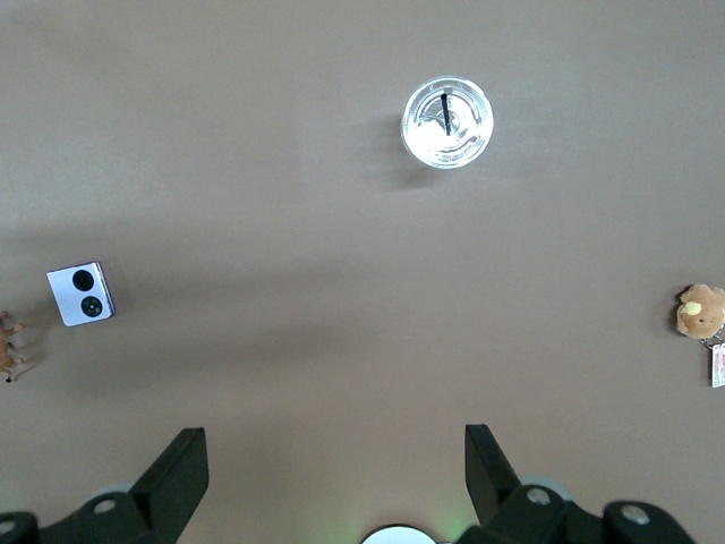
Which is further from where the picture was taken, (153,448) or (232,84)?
(153,448)

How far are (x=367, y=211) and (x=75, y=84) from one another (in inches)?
17.43

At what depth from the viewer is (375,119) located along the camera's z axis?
606 mm

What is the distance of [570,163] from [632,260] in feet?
0.558

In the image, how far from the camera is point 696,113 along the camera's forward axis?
0.598m

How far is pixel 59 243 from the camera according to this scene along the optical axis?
64.1 centimetres

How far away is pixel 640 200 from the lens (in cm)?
61.9

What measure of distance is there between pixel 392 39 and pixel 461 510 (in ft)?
2.369

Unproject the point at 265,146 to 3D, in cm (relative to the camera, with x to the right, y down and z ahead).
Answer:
(-14.0, -17.8, 61.4)

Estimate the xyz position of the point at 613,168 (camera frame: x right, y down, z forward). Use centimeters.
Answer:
(35.0, -14.9, 61.3)

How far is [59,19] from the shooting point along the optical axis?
0.590 metres

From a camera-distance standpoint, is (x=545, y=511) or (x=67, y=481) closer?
(x=545, y=511)

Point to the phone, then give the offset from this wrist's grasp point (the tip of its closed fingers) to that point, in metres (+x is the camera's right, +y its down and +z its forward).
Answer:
[80,295], offset (-0.405, -0.028, 0.472)

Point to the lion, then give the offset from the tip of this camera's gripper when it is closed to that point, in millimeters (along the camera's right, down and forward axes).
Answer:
(5, 347), offset (-522, 49, 479)

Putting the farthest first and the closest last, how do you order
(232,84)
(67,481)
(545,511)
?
1. (67,481)
2. (232,84)
3. (545,511)

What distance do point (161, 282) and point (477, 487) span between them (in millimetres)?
616

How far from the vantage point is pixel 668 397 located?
2.200ft

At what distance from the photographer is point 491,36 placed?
23.06 inches

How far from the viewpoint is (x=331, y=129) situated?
1.999 ft
